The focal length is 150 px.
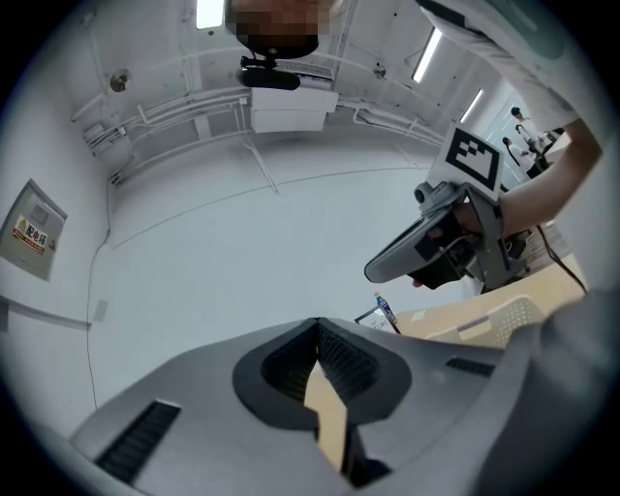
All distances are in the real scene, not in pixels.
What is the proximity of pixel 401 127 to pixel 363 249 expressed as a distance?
241.1 centimetres

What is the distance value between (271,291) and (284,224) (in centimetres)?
46.7

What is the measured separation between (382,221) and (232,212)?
1.214 meters

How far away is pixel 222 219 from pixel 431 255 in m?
1.141

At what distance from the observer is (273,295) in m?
0.787

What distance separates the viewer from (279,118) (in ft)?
3.975

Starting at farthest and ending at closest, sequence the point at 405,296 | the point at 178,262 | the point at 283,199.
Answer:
1. the point at 283,199
2. the point at 405,296
3. the point at 178,262

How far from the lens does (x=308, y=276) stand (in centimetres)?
87.2

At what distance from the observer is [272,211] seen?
3.441 feet

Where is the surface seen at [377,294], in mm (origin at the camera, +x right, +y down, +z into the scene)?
(433, 305, 881)

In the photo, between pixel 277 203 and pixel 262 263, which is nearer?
pixel 262 263

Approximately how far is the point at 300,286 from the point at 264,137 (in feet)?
6.087

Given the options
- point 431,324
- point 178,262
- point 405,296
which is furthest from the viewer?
point 405,296

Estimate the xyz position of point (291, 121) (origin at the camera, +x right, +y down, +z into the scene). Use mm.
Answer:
(-212, -1361, 1288)

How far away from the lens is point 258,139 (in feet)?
4.956

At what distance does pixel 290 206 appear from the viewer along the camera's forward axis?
3.588ft

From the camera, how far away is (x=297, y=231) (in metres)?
1.007

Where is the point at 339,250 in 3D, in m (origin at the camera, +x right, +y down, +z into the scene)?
(0.196, 0.021, 0.987)

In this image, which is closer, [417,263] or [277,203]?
[417,263]

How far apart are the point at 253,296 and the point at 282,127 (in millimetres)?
1670

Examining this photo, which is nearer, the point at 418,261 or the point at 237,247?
the point at 418,261

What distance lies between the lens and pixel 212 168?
1172 millimetres

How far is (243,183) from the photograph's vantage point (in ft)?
3.724
